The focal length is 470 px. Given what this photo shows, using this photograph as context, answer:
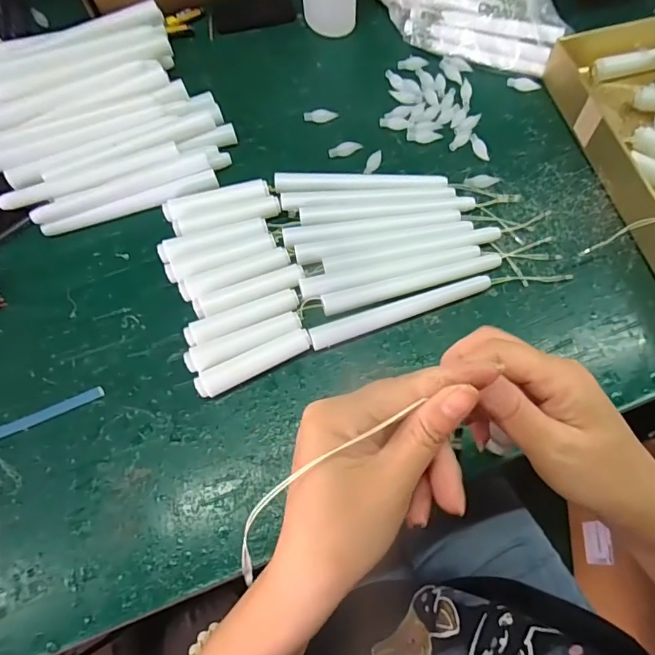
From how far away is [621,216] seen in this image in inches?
15.71

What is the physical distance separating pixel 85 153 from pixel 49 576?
13.08 inches

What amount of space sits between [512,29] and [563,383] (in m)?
0.39

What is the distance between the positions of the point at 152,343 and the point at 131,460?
0.09 meters

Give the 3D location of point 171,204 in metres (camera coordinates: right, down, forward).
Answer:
(-0.129, -0.102, 0.409)

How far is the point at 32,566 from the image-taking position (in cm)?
32.3

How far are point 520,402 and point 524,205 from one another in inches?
10.20

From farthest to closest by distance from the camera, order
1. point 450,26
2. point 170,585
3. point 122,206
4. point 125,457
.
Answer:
1. point 450,26
2. point 122,206
3. point 125,457
4. point 170,585

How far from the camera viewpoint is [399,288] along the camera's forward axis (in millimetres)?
378

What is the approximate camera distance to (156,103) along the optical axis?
16.86 inches

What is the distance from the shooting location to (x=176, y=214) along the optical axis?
0.40m

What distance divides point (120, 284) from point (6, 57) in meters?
0.21

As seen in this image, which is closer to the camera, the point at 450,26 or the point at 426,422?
the point at 426,422

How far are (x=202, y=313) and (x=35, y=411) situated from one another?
0.14m

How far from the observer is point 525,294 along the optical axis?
14.88 inches

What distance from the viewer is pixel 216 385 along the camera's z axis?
0.35 meters

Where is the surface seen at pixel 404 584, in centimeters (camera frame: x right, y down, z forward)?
(8.4, 28.2, 50.2)

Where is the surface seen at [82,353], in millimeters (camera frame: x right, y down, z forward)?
(-191, 21, 381)

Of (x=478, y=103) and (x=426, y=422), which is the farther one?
(x=478, y=103)

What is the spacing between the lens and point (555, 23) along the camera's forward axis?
435mm

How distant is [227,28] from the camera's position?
20.20 inches

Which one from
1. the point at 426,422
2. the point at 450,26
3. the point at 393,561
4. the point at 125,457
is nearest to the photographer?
the point at 426,422
